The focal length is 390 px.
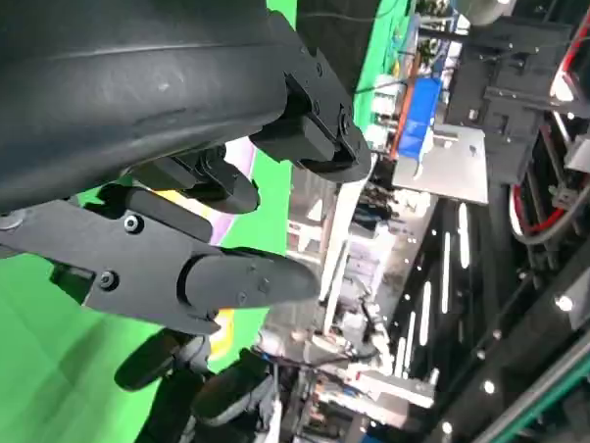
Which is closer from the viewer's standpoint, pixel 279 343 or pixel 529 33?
pixel 529 33

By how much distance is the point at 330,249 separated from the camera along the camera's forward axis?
60.15 inches

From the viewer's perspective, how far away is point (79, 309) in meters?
0.245

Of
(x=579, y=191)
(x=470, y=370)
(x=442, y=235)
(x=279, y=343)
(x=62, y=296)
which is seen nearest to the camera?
(x=62, y=296)

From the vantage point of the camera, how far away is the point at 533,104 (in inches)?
85.62

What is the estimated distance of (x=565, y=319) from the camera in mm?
3697

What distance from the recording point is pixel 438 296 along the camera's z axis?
5.928 m

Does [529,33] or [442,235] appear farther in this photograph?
[442,235]

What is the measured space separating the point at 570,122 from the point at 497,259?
1.992 meters

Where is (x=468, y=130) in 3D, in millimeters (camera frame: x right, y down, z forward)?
(784, -410, 1733)

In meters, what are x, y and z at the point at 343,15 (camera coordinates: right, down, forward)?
(0.116, -0.496, 0.919)

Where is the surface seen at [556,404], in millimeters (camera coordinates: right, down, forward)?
(2511, 1767, 3673)

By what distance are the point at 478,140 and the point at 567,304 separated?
9.470ft

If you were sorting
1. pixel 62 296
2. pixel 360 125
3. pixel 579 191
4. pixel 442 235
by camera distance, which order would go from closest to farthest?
pixel 62 296 → pixel 360 125 → pixel 579 191 → pixel 442 235

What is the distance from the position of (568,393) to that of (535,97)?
288.7cm

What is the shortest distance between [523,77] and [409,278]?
4.360 m

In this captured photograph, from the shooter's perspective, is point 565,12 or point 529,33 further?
point 565,12

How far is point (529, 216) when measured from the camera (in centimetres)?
528.0

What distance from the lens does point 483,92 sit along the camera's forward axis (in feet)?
7.498

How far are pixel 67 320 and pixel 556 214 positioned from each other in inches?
208.27

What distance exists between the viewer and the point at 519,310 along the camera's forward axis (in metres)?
4.729

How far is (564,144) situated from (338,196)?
16.490 ft

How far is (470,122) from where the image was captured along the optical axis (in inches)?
92.95
